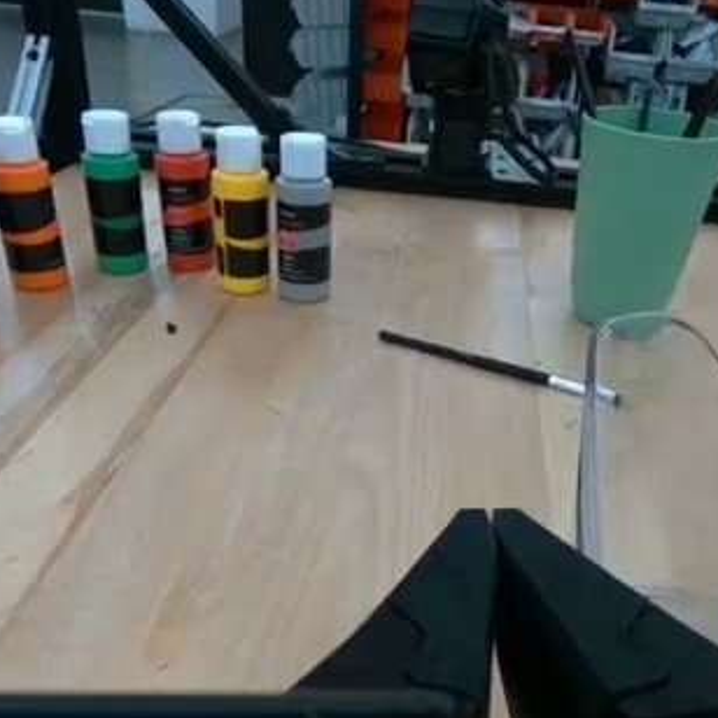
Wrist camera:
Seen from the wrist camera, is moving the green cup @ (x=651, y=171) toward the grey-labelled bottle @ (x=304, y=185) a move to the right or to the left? Left.
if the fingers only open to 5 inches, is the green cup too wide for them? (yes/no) No.
